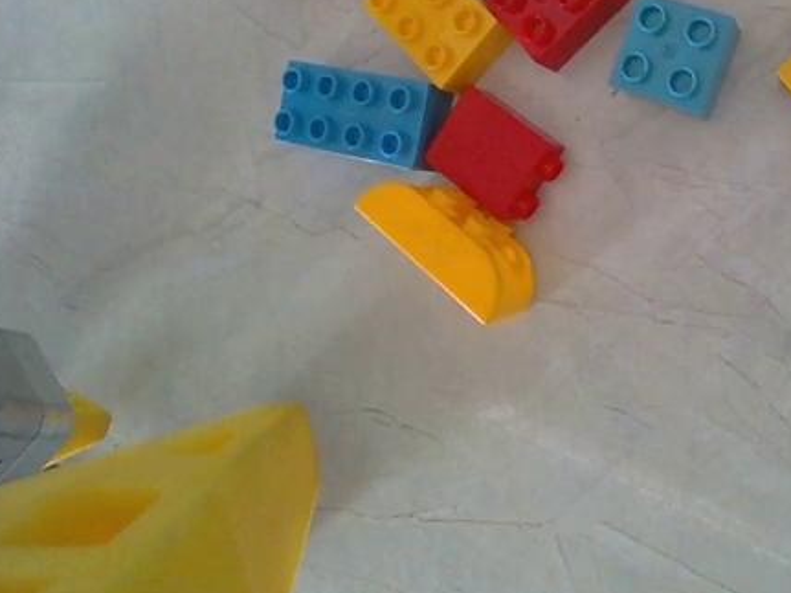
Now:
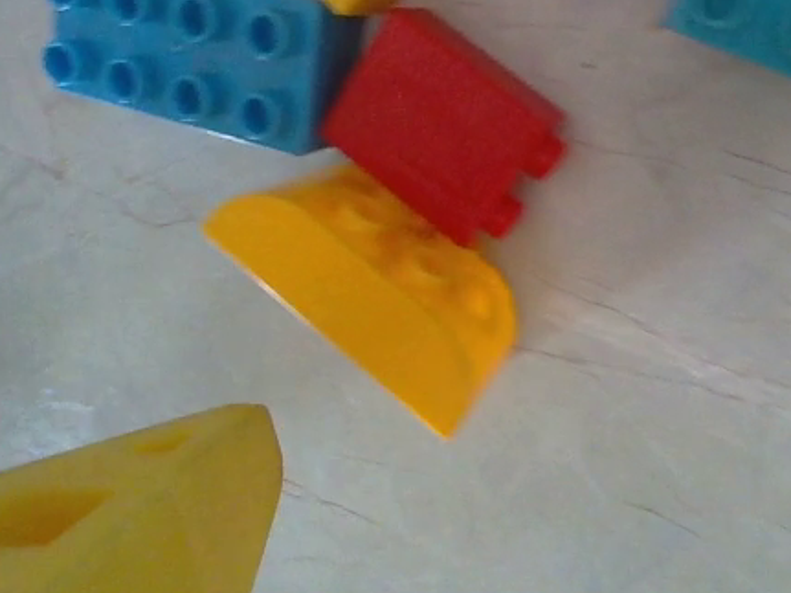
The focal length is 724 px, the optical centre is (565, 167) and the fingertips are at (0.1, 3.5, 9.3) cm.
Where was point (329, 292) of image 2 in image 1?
[422, 233]
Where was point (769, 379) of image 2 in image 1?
[689, 307]
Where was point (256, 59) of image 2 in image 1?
[392, 112]
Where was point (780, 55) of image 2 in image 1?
[665, 93]
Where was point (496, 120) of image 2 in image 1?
[522, 144]
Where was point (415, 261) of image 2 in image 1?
[475, 220]
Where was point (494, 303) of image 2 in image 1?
[520, 257]
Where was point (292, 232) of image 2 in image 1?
[406, 200]
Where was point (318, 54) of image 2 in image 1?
[426, 111]
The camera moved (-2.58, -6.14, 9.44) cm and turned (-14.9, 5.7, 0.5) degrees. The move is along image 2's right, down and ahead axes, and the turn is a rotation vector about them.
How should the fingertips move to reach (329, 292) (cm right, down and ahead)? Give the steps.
In image 1: (422, 233)
Lens distortion: small
With the camera's turn undone = (422, 233) rotated by (14.9, -5.7, -0.5) degrees = (343, 44)
Shift in y = 44 - 292 = -248 px
Pixels from centre = 44 - 167 = -123 px
Depth = (focal length · move down - pixels from centre · move ahead) / shift = (724 · (-6.14) - (-123) · 9.44) / (-248) = (-4445.36 - (-1161.12)) / (-248) = -3284.24 / (-248) = 13.2 cm
Right of the camera = (x - centre x) · depth / focal length = (329 - 565) · 13.2 / 724 = -4.3 cm
Down from the camera = (y - centre y) · depth / focal length = (292 - 167) · 13.2 / 724 = 2.3 cm
Offset = (right, down, depth) - fingertips = (-4.3, 2.3, 13.2) - (0.1, 3.5, 9.3) = (-4.4, -1.2, 3.9) cm
Between the fingers? no
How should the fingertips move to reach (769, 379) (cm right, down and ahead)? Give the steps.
In image 1: (689, 307)
Lens distortion: small
With the camera's turn undone = (689, 307) rotated by (14.9, -5.7, -0.5) degrees = (614, 116)
Shift in y = 116 - 379 = -263 px
Pixels from centre = 116 - 167 = -51 px
Depth = (focal length · move down - pixels from centre · move ahead) / shift = (724 · (-6.14) - (-51) · 9.44) / (-263) = (-4445.36 - (-481.44)) / (-263) = -3963.92 / (-263) = 15.1 cm
Right of the camera = (x - centre x) · depth / focal length = (769 - 565) · 15.1 / 724 = 4.3 cm
Down from the camera = (y - centre y) · depth / focal length = (379 - 167) · 15.1 / 724 = 4.4 cm
Offset = (right, down, depth) - fingertips = (4.3, 4.4, 15.1) - (0.1, 3.5, 9.3) = (4.2, 0.9, 5.8) cm
Between the fingers? no
